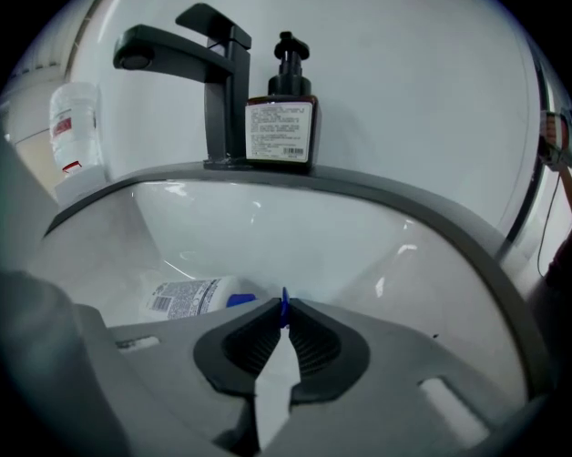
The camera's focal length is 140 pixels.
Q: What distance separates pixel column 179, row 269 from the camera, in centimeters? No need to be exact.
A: 17 centimeters.
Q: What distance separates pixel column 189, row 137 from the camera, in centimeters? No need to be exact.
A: 21 centimeters.
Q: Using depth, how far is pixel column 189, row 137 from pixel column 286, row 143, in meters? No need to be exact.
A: 0.24 meters.
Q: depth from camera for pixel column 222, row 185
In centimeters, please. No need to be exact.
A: 13 centimeters.
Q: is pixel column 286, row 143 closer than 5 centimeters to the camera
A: No.
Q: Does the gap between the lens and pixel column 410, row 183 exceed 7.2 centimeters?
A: Yes.
